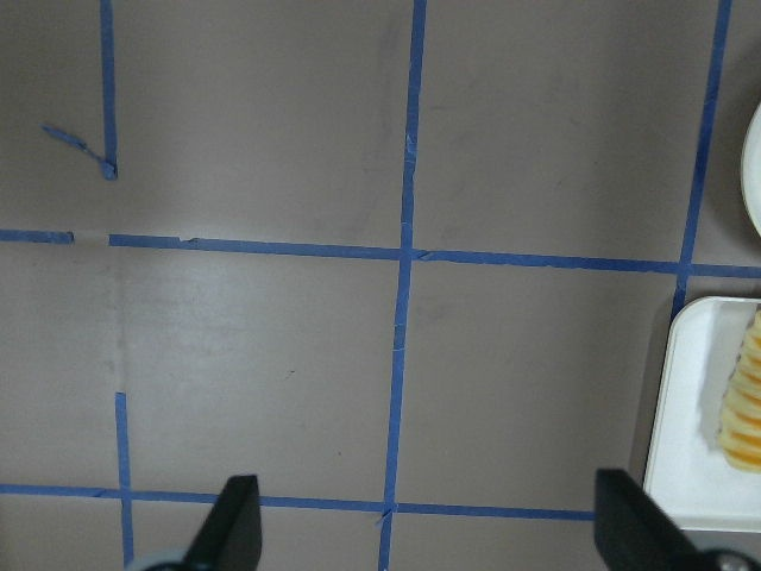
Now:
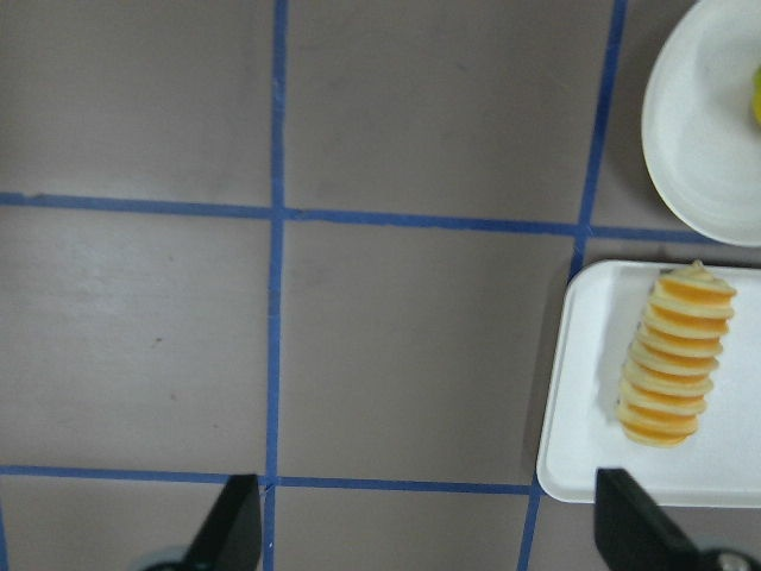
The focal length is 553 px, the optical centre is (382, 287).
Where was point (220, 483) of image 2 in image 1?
[339, 509]
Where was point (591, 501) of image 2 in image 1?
[695, 528]
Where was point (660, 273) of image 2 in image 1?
[757, 307]
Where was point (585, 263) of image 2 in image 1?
[688, 299]
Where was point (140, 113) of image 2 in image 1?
[289, 168]
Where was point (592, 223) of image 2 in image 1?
[693, 261]
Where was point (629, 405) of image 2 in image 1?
[733, 432]
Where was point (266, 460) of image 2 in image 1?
[385, 487]
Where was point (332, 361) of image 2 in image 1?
[449, 391]
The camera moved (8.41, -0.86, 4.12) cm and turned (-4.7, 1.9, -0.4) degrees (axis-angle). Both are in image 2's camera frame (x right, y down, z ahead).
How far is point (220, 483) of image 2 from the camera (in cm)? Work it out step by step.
Same point in image 1: (339, 509)
Lens distortion: small
Corrected for the turn = (339, 509) rotated by (4.7, -1.9, 0.4) degrees = (321, 458)
Shift in x = 321 - 220 = 101 px
Pixels from centre = 321 - 382 = -61 px
Depth = (focal length · move right - pixels from centre · move ahead) / shift = (553 · 8.41 - (-61) · 4.12) / 101 = (4650.73 - (-251.32)) / 101 = 4902.05 / 101 = 48.5 cm
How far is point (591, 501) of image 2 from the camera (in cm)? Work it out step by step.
Same point in image 1: (695, 528)
Lens distortion: small
Corrected for the turn = (695, 528) rotated by (4.7, -1.9, 0.4) degrees = (661, 474)
Shift in x = 661 - 591 = 70 px
Pixels from centre = 661 - 382 = 279 px
Depth = (focal length · move right - pixels from centre · move ahead) / shift = (553 · 8.41 - 279 · 4.12) / 70 = (4650.73 - 1149.48) / 70 = 3501.25 / 70 = 50.0 cm
